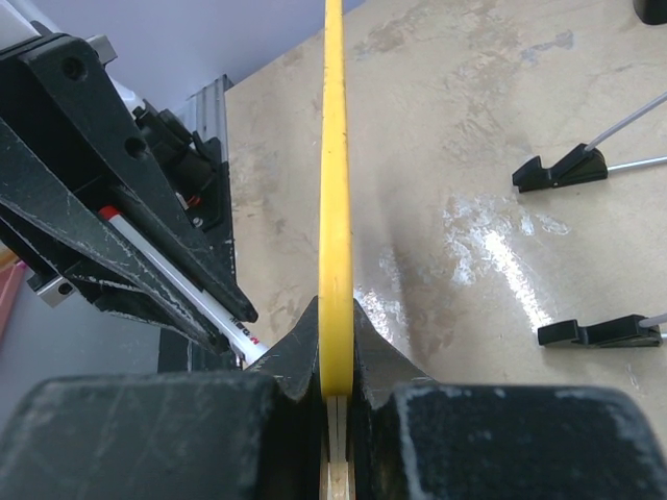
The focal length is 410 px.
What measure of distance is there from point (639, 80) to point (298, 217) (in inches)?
14.72

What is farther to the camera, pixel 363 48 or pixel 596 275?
pixel 363 48

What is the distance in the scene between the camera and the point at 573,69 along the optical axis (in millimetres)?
425

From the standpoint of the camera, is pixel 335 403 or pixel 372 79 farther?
pixel 372 79

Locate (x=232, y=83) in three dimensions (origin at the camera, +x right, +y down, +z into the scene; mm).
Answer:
(-216, -342, 807)

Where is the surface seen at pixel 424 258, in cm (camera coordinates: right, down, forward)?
(7.9, 0.2, 39.3)

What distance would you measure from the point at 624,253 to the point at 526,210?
8.5cm

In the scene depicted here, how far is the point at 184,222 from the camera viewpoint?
0.516 feet

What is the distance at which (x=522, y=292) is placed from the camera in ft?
1.095

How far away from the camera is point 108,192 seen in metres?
0.163

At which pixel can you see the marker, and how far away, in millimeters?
[214,310], 153 millimeters

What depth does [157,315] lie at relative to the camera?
0.571ft

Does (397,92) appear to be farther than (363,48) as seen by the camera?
No

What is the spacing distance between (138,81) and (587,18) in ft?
2.412

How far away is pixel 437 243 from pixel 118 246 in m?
0.302

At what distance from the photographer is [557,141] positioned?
391 millimetres

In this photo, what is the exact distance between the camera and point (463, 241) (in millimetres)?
383

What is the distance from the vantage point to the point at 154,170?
0.518ft
